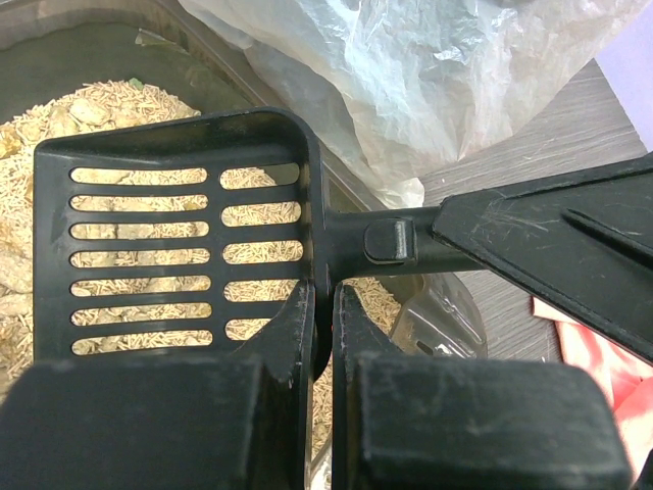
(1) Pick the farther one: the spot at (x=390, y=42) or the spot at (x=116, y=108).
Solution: The spot at (x=116, y=108).
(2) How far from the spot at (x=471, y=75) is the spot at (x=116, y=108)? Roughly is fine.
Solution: 23 centimeters.
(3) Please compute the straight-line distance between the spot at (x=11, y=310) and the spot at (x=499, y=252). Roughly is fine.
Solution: 25 centimeters.
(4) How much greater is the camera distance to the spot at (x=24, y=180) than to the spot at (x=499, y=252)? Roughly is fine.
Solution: 12 centimeters.
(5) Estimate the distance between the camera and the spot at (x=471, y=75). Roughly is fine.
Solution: 21 centimeters.
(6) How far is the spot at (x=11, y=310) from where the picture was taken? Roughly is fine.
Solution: 22 centimeters.
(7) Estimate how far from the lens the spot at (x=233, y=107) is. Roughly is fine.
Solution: 27 centimeters.
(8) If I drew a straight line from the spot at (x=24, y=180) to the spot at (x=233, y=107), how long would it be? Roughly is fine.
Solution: 14 centimeters.
